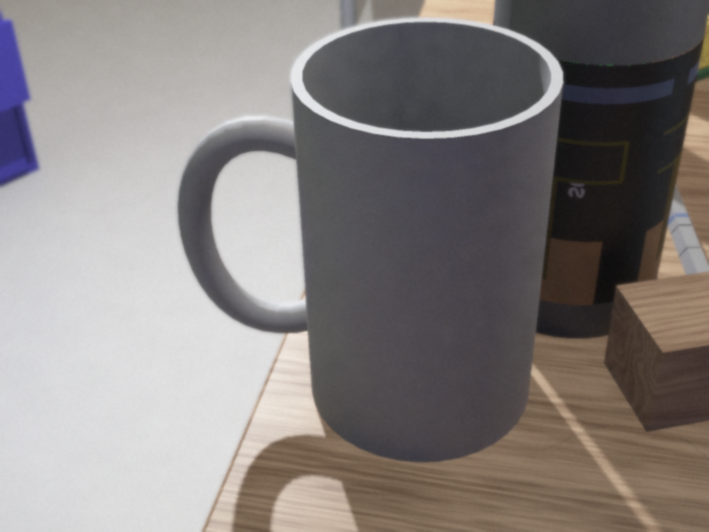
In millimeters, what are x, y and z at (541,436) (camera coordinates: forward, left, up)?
(309, -57, -53)

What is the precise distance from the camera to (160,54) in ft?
7.595

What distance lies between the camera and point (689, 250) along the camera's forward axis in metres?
0.370

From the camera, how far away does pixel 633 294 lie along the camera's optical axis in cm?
31.2

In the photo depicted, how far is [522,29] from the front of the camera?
11.53 inches

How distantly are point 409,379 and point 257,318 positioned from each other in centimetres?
5.7

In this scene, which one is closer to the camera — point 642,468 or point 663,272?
point 642,468

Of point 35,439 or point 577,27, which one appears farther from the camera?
point 35,439

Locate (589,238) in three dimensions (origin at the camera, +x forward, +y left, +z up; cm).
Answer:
(32.1, -7.5, 0.9)

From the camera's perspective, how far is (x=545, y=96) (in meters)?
0.252

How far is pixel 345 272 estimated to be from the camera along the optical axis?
0.270 m

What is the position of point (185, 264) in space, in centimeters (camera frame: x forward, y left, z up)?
(165.5, 27.8, 0.2)

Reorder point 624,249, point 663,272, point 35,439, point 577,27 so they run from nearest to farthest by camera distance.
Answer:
point 577,27 < point 624,249 < point 663,272 < point 35,439

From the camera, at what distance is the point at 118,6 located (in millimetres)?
2552

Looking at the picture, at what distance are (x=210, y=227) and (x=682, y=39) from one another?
0.481 ft

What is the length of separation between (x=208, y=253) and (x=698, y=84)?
302 mm

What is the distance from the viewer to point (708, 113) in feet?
1.551

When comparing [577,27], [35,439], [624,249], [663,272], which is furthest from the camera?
[35,439]

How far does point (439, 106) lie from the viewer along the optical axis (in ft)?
1.005

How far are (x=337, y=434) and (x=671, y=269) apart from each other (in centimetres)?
14.8

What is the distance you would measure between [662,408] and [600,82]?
0.100 meters

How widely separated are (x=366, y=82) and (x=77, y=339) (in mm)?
1293
